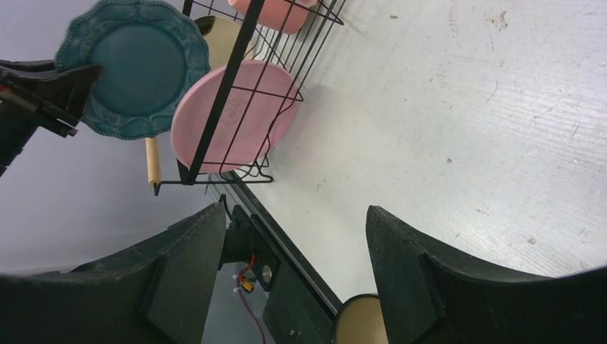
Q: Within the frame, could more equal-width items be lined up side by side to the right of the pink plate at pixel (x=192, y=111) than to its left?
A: yes
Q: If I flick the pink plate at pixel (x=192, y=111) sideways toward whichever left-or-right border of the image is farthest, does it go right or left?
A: right
